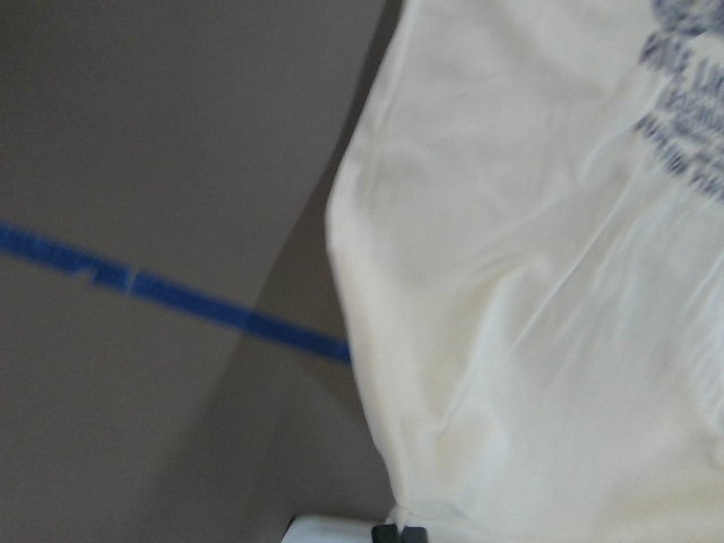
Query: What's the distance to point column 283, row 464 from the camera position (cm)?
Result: 25.6
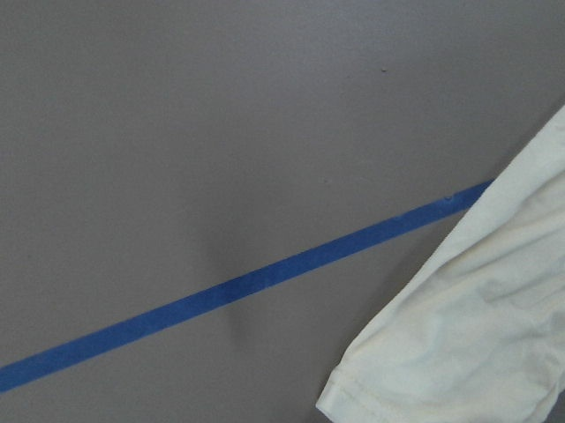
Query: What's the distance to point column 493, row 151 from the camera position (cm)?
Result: 22.9
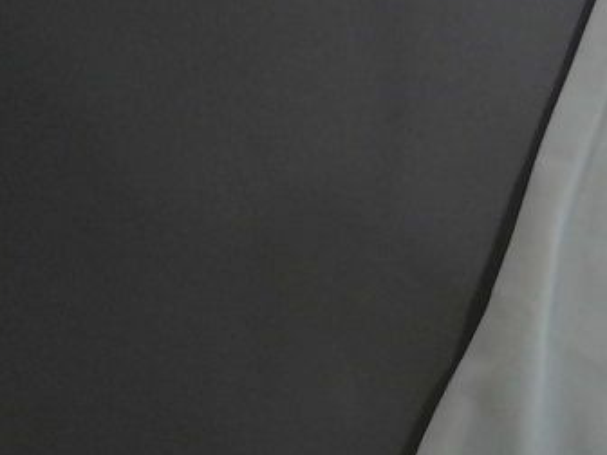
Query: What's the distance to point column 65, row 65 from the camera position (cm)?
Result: 16.5
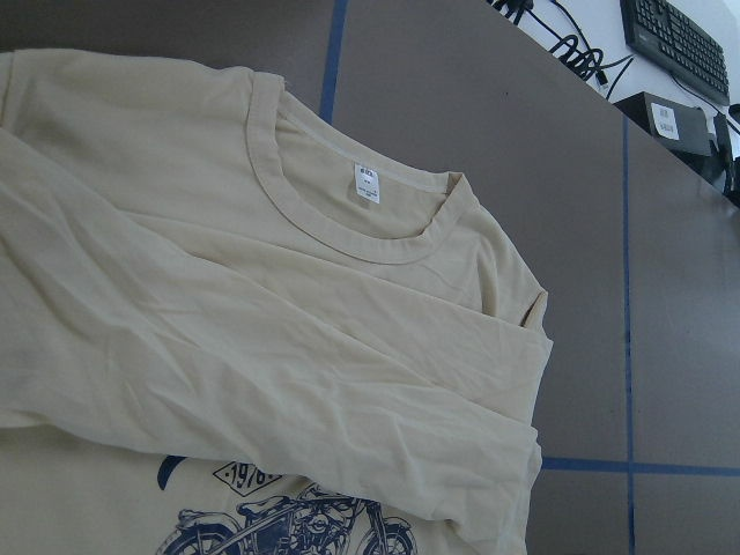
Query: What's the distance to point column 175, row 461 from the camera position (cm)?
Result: 26.6
